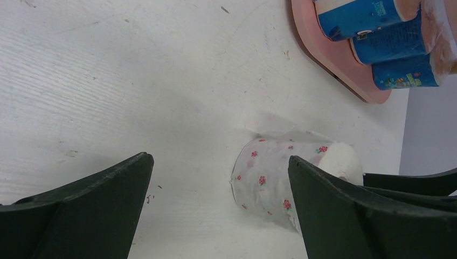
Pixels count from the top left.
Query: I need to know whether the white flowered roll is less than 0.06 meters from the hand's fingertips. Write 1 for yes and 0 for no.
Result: 0
